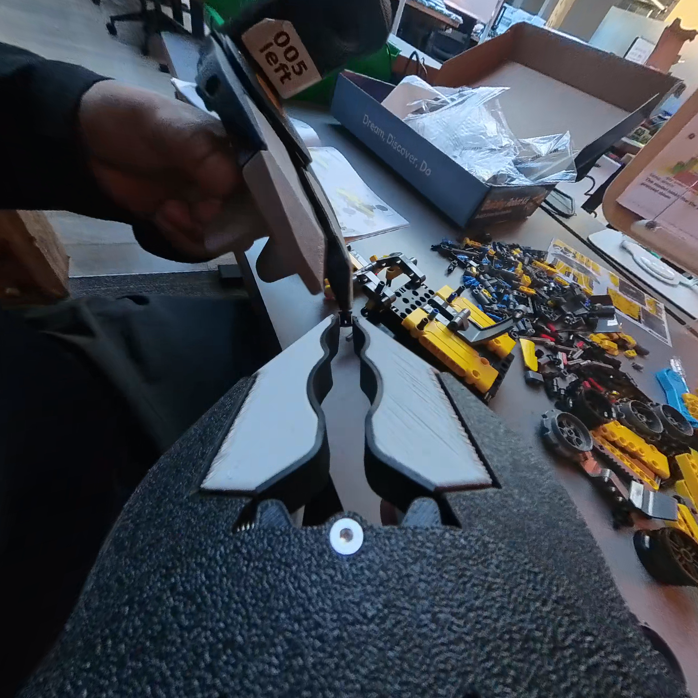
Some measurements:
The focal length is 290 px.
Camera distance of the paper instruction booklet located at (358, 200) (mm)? From where the picture was taken, the paper instruction booklet located at (358, 200) is about 363 mm away.
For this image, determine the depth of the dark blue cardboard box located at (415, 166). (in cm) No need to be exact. The distance from the camera to the dark blue cardboard box located at (415, 166) is 40 cm.
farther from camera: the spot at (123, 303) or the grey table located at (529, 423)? Ranking the spot at (123, 303) and the grey table located at (529, 423) by depth, the farther comes out as the spot at (123, 303).
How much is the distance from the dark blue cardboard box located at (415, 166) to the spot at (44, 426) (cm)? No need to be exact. The distance separating the dark blue cardboard box located at (415, 166) and the spot at (44, 426) is roughly 46 cm.
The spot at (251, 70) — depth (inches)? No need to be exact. The camera sees the spot at (251, 70) at a depth of 6 in.
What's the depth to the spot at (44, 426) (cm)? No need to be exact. From the lens, the spot at (44, 426) is about 15 cm away.
